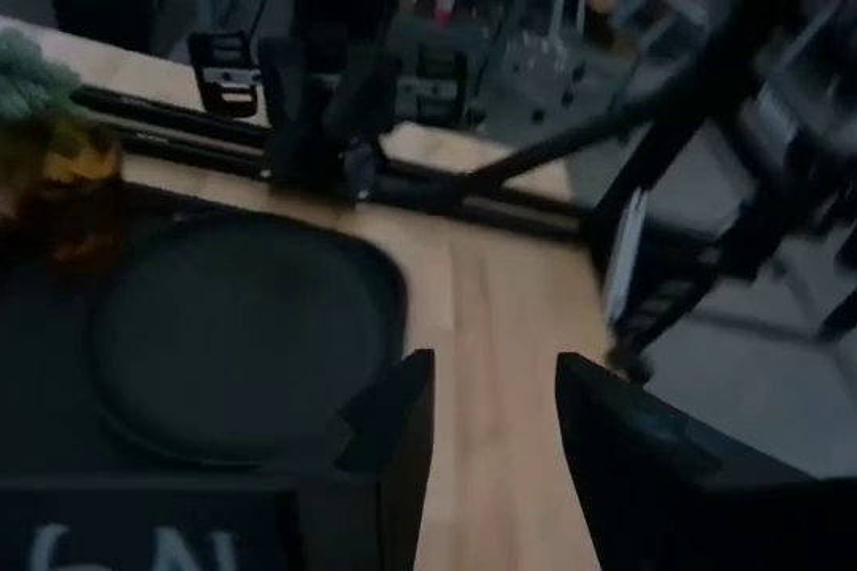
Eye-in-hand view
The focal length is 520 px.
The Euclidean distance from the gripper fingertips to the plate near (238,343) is 0.380 meters.
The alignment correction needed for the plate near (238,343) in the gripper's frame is 0.196 meters to the left and 0.135 meters down.
